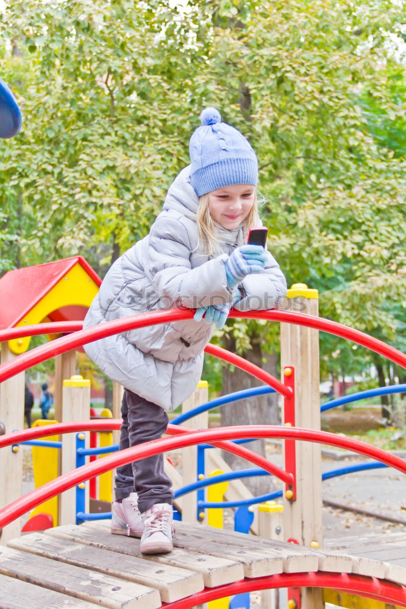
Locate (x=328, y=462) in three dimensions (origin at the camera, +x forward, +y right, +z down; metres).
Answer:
(11.02, 1.98, 2.48)

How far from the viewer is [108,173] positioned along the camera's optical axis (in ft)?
22.1

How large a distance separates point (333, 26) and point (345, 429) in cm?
1193

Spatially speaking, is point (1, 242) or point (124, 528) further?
point (1, 242)

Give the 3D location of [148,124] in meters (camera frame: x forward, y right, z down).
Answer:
(7.05, -0.55, -1.81)

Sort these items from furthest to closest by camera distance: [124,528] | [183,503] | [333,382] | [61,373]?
[333,382] → [61,373] → [183,503] → [124,528]

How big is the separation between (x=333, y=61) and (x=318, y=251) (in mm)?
1965

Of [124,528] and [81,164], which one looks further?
[81,164]

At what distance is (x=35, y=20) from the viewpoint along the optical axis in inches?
269

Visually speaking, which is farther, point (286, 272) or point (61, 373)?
point (286, 272)

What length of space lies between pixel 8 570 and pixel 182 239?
113 cm

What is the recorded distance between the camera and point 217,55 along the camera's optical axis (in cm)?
708

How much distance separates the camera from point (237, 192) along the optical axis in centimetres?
208

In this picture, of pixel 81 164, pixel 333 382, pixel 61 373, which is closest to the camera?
pixel 61 373

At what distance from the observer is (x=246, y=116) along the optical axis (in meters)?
7.64

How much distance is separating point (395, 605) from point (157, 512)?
1014 mm

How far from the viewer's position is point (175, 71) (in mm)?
7434

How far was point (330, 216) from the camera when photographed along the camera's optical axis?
22.6ft

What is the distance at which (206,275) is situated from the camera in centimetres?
188

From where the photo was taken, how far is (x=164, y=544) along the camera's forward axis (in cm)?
204

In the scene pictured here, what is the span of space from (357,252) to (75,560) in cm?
519

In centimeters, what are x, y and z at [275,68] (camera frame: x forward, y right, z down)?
(693, 71, -233)

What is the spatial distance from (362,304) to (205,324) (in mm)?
5067
